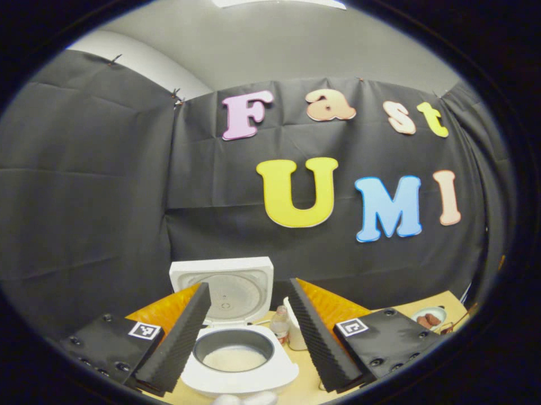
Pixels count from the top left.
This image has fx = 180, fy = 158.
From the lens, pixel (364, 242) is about 71 centimeters away.
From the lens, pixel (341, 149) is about 77 centimeters away.
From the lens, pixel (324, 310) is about 9 centimeters away.
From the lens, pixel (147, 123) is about 74 centimeters away.
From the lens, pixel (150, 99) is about 74 centimeters away.
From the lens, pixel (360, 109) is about 75 centimeters away.
